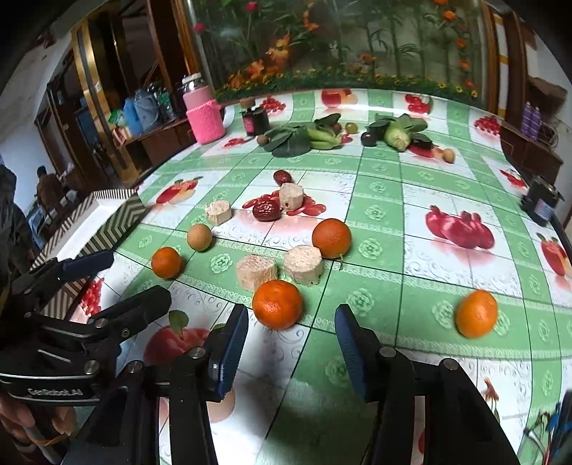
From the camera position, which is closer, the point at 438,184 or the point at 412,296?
the point at 412,296

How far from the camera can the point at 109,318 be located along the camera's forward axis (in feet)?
0.253

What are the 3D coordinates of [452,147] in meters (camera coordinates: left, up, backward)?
(-0.328, 0.214, -0.308)

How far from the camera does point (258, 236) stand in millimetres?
211

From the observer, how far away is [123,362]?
0.136 metres

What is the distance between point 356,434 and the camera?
90 millimetres

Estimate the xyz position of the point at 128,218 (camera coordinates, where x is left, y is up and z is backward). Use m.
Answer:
(0.230, 0.053, -0.255)

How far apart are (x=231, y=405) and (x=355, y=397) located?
0.250 feet

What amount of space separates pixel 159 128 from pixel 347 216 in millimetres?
1611

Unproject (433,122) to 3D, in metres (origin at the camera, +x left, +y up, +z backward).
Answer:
(-0.333, 0.300, -0.353)

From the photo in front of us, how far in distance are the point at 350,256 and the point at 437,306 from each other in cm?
8.2

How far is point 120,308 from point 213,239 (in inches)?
5.64

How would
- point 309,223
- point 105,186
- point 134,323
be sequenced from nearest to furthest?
point 134,323, point 309,223, point 105,186

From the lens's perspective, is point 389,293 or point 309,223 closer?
point 389,293

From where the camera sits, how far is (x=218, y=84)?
1.096 meters

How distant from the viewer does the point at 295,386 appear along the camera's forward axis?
0.384 ft

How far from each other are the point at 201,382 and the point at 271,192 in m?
0.231

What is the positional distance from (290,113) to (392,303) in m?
0.534

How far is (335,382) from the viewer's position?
11.4 centimetres

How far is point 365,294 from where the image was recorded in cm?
15.3

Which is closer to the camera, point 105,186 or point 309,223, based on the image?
point 309,223

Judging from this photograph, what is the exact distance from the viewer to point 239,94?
43.00 inches

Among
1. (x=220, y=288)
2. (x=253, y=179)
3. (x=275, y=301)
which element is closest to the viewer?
(x=275, y=301)
